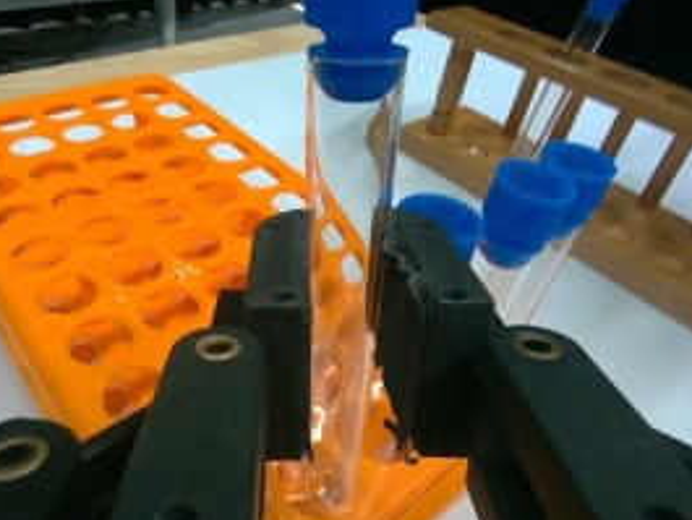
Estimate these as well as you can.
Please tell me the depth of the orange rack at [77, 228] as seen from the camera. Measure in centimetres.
Maybe 18.8cm.
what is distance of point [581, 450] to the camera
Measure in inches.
Maybe 2.3in.
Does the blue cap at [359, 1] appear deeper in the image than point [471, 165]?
nope
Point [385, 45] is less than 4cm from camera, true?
nope
